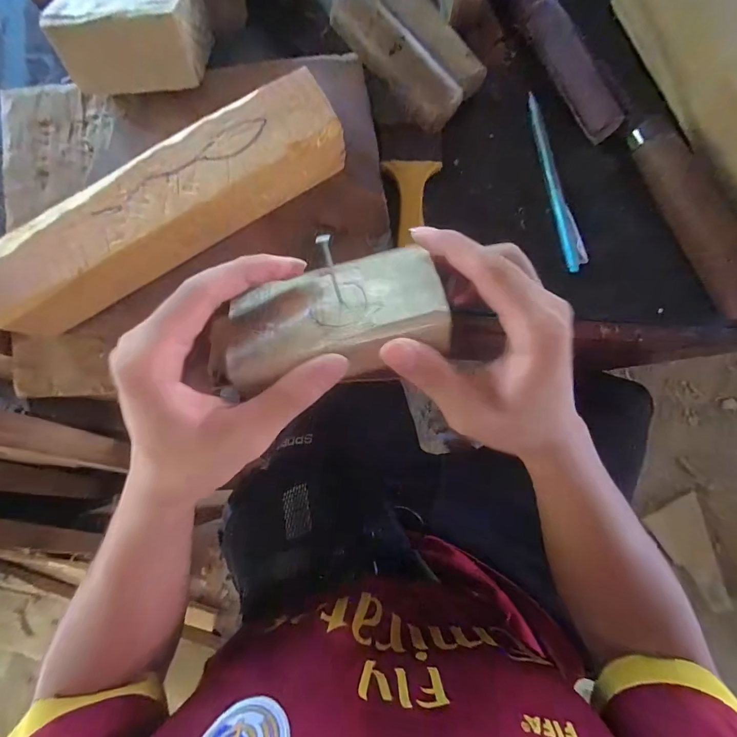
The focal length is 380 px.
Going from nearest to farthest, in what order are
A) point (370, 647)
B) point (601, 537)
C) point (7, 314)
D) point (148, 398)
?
point (148, 398) < point (7, 314) < point (601, 537) < point (370, 647)

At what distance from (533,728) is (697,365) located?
114.2cm

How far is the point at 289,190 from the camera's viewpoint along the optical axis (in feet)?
0.811

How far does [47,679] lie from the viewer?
0.815 feet

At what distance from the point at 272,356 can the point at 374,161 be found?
0.540 feet

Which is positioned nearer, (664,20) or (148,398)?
(148,398)

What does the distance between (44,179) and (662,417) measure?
1.316 m

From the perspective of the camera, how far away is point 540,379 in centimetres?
19.1

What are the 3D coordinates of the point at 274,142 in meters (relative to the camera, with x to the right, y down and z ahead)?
(-0.053, -0.129, 0.219)

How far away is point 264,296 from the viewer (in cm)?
21.2

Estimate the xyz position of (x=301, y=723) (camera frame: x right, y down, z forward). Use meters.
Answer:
(-0.037, 0.196, 0.212)

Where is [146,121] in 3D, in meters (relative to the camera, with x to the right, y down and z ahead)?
(-0.157, -0.175, 0.272)

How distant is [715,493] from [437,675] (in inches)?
44.63

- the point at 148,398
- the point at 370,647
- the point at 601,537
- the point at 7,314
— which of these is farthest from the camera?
the point at 370,647

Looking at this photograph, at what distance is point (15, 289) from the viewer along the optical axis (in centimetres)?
21.3

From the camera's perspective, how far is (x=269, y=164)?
219mm

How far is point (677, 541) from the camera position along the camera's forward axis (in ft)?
3.354

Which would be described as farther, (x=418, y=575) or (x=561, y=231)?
(x=418, y=575)

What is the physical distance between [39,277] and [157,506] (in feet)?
0.470

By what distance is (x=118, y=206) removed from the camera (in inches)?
8.54

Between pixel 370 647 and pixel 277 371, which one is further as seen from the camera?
pixel 370 647

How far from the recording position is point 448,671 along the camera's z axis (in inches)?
10.08

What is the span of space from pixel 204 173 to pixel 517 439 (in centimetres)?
23.2
